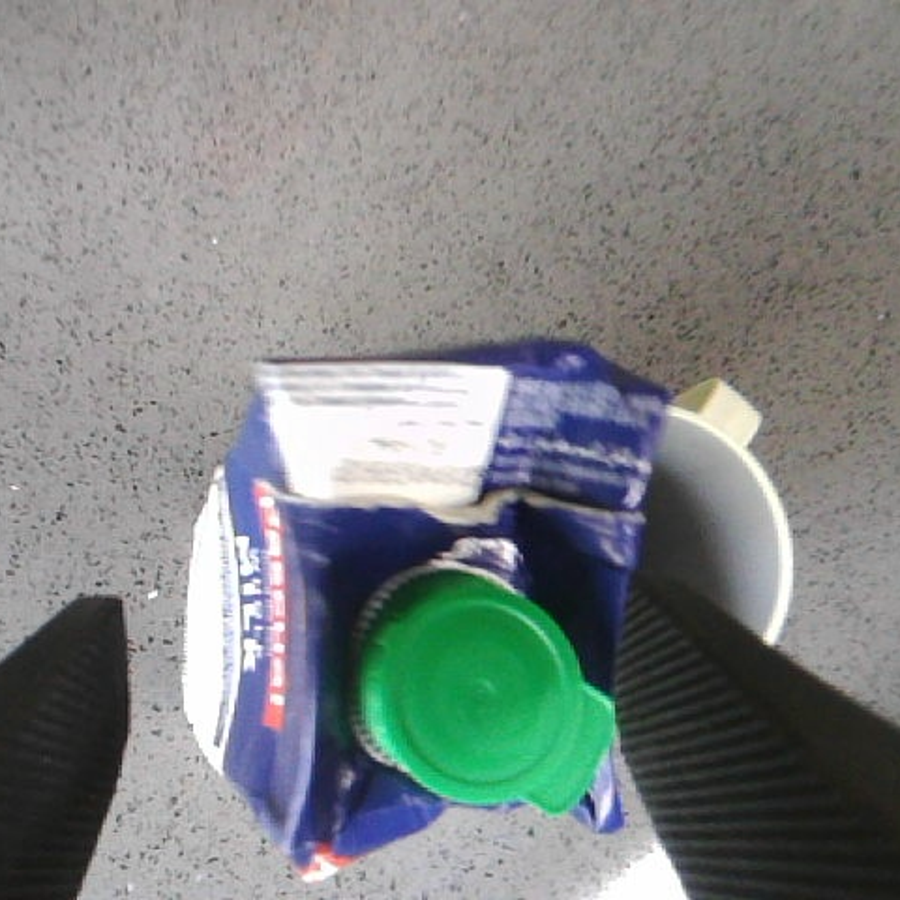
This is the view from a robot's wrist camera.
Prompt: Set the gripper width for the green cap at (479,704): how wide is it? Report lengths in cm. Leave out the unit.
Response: 4.2

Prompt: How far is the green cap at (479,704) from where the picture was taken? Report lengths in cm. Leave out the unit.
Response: 13.6

